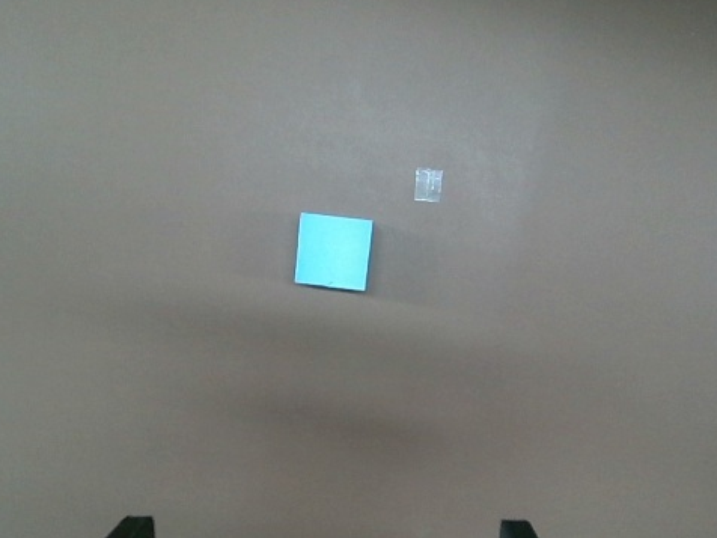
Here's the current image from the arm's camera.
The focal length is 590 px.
Prompt: Tell me the distance from the viewpoint to pixel <187, 510>.
Response: 23.2 in

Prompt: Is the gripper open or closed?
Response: Open

Prompt: distance between pixel <503, 463> and the light blue block at <335, 250>?
Response: 10.8 in

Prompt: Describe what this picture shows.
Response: A light blue square block sits on a plain brownish-grey surface near a small clear patch, with two dark gripper tips at the bottom edge.

Prompt: What distance is pixel <503, 463> from the camera at?
Response: 22.8 in

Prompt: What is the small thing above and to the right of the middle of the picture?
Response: It is a small, shiny, clear rectangular patch that looks like a piece of tape.

